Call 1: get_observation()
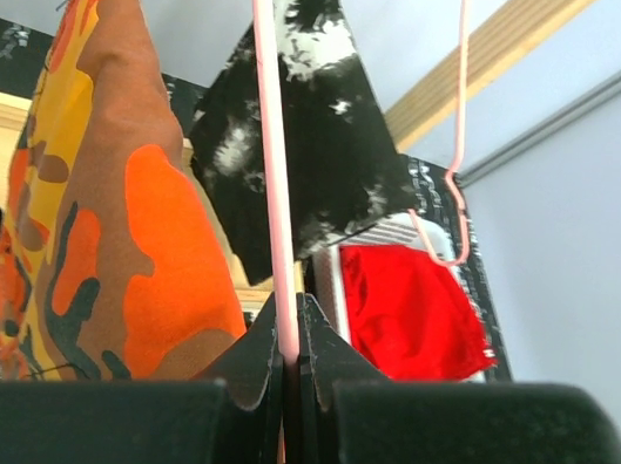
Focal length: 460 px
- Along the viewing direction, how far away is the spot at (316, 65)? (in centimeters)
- 42.0 centimetres
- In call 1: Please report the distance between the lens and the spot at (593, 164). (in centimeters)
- 89.1 centimetres
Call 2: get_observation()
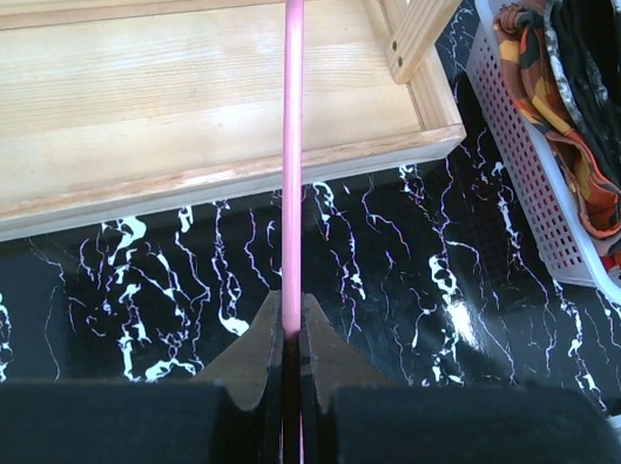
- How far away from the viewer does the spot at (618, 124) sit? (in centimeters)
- 37.5 centimetres
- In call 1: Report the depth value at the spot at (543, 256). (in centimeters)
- 94.0 centimetres
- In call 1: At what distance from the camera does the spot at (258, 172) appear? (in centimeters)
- 49.2 centimetres
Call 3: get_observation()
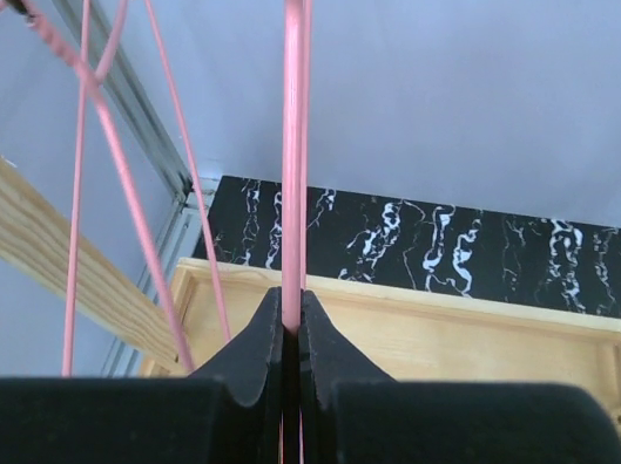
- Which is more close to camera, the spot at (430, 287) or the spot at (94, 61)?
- the spot at (94, 61)
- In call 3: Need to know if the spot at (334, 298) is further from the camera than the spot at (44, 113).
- yes
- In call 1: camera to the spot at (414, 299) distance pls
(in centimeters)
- 73.5 centimetres
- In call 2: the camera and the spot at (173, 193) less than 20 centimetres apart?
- no
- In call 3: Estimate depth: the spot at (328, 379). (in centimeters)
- 7.8 centimetres
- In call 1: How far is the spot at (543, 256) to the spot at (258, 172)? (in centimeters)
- 70.6 centimetres
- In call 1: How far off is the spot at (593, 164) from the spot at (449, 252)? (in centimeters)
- 35.8 centimetres
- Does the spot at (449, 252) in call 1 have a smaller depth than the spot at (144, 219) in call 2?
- no
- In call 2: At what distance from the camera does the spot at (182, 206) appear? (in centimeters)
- 44.9 centimetres
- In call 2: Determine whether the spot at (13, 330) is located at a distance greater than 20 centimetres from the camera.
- yes
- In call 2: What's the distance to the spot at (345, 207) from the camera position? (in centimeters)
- 48.0 centimetres
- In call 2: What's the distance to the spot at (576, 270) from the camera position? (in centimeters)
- 43.0 centimetres
